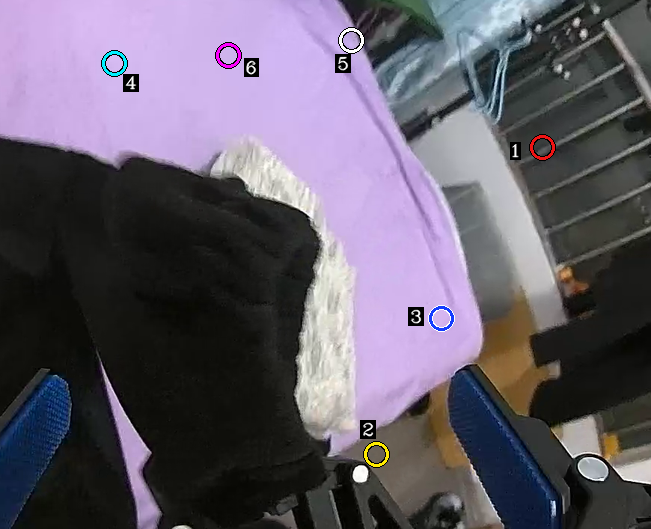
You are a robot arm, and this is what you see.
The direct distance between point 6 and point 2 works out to 4.0 ft.
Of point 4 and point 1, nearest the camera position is point 4.
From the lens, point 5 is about 3.8 ft away.
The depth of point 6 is 2.9 ft.
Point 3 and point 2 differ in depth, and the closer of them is point 3.
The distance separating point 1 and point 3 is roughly 2.7 ft.
